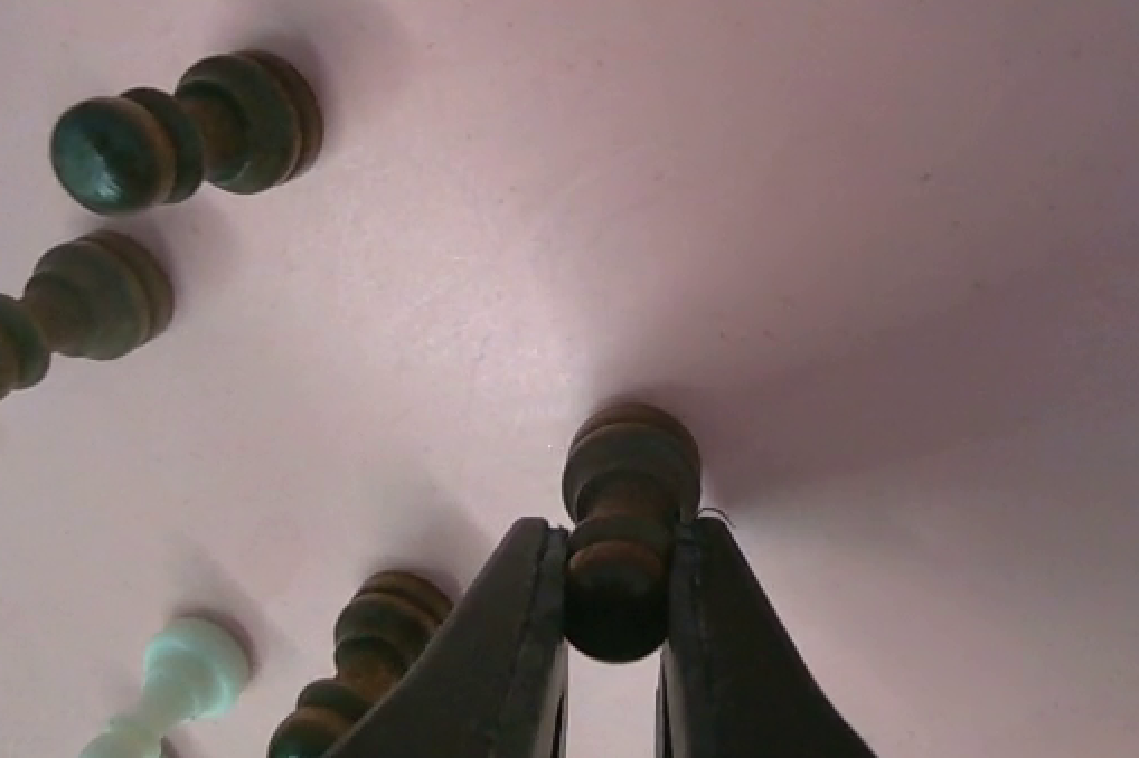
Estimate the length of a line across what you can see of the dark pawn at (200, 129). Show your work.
Physical size ≈ 2.8 cm
Edges: (50, 153), (317, 111)
Apparent size = sqrt((317 - 50)^2 + (153 - 111)^2) = 270 px
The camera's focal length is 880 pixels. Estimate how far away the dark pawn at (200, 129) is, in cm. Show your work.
Distance from the camera = focal length * physical size / apparent size = 880 * 2.8 / 270 = 9.1 cm
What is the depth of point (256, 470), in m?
0.120
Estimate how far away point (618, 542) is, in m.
0.081
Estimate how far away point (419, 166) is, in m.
0.100
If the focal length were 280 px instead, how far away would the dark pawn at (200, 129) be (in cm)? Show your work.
Distance from the camera = focal length * physical size / apparent size = 280 * 2.8 / 270 = 2.9 cm
